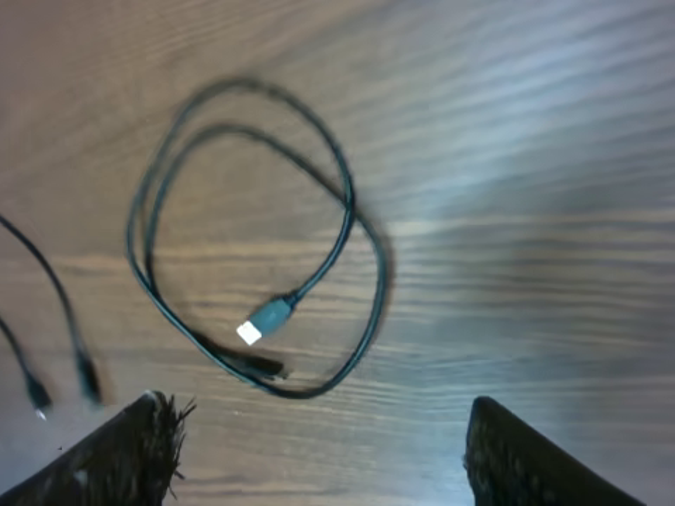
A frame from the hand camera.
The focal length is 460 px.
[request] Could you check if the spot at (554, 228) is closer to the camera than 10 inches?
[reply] yep
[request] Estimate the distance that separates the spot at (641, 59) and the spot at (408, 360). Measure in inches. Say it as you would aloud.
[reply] seven inches
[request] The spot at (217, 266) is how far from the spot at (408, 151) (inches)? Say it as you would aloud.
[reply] six inches
